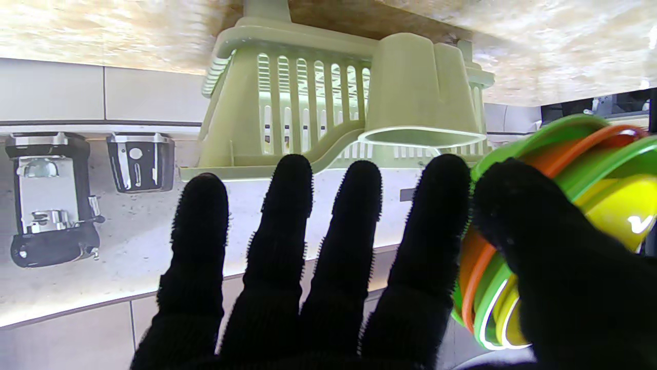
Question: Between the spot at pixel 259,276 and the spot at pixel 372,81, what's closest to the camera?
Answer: That's the spot at pixel 259,276.

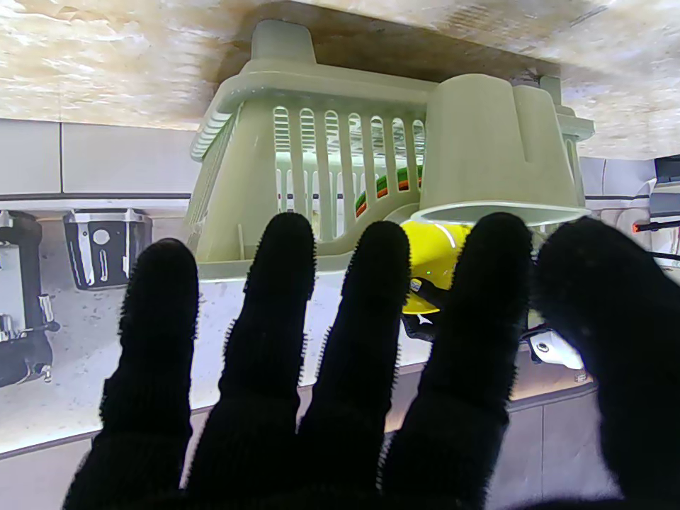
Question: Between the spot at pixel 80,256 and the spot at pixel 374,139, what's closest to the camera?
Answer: That's the spot at pixel 374,139.

